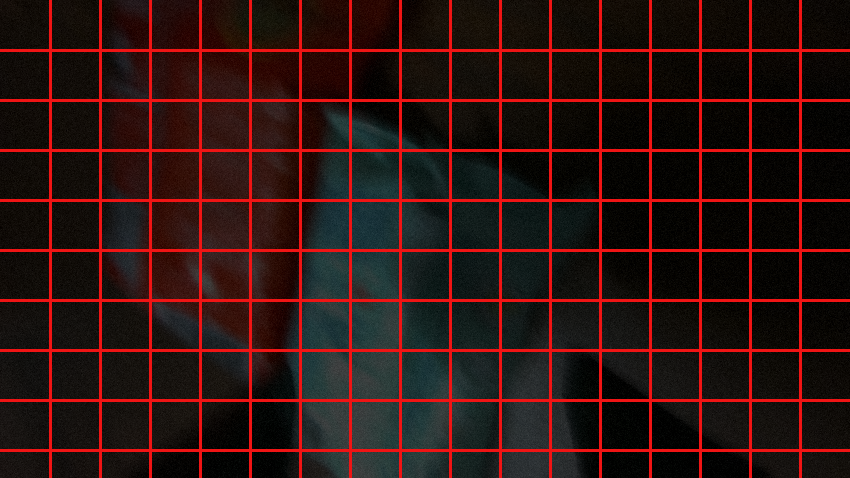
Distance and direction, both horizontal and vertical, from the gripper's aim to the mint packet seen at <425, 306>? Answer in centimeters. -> Just 0.1cm to the right and 0.8cm up.
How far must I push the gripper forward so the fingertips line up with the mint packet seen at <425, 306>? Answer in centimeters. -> 2.2cm.
